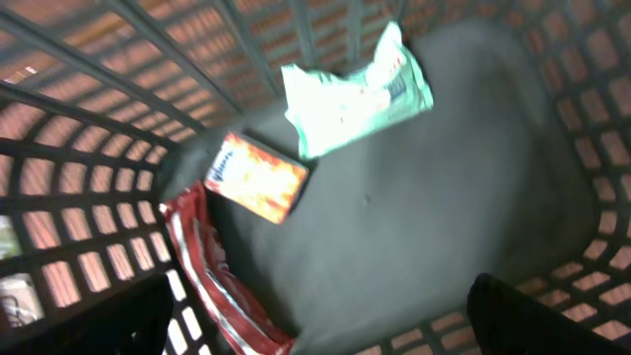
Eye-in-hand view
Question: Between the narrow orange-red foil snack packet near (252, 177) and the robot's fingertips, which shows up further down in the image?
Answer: The robot's fingertips

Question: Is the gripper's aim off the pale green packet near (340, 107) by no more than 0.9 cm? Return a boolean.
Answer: False

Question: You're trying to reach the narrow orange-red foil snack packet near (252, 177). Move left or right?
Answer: left

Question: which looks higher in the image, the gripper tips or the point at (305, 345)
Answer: The gripper tips

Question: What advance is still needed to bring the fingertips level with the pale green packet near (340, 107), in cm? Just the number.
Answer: 18.5

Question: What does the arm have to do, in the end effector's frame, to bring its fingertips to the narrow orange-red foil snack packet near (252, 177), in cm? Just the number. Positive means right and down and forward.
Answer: [-5.4, 4.6, 17.2]

